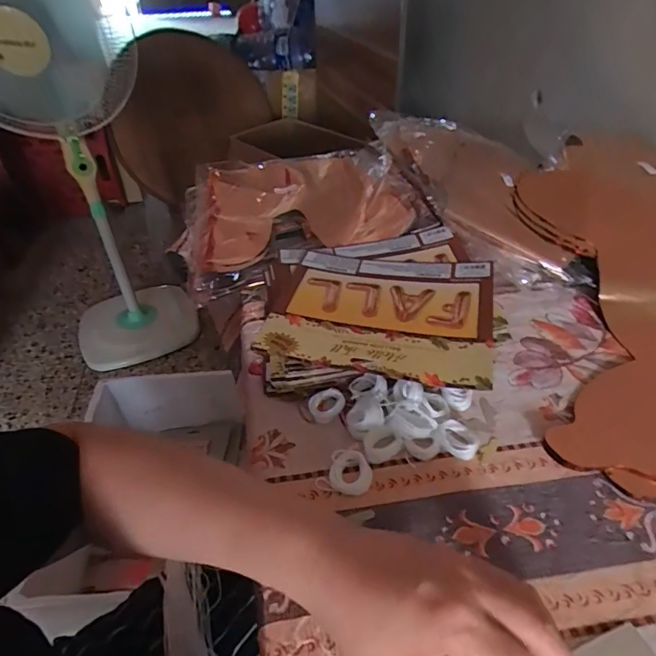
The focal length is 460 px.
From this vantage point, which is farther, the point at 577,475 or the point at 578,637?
the point at 577,475

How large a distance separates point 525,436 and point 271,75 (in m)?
2.208

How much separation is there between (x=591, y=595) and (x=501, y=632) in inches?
4.04

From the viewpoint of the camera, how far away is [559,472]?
13.47 inches

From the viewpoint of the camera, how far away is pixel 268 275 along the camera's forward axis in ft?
1.615

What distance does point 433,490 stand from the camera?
33.7cm

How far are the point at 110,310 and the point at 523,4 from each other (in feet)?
4.646

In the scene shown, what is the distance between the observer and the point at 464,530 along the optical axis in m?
0.312

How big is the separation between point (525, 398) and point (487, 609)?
0.211 metres

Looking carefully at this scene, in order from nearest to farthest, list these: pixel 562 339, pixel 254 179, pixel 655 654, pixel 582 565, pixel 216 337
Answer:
pixel 655 654 → pixel 582 565 → pixel 562 339 → pixel 254 179 → pixel 216 337

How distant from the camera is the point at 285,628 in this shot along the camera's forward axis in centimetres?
27.3

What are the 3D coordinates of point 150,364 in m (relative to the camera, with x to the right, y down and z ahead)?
(-0.525, 0.108, 1.365)

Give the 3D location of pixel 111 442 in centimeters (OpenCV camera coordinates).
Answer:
(-14.7, 7.8, 31.2)

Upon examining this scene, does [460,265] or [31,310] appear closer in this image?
[460,265]

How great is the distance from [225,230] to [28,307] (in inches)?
51.18

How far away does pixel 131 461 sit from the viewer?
30.5 cm

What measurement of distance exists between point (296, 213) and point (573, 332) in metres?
0.336

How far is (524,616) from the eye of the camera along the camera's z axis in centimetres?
22.5

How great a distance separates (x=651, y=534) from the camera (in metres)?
0.307

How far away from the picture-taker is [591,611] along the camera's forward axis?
0.275 m

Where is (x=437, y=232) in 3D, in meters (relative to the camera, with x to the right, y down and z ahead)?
(0.120, -0.104, 0.504)

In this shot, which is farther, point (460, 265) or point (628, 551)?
point (460, 265)

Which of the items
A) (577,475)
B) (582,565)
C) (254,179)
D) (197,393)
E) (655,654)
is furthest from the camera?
(197,393)
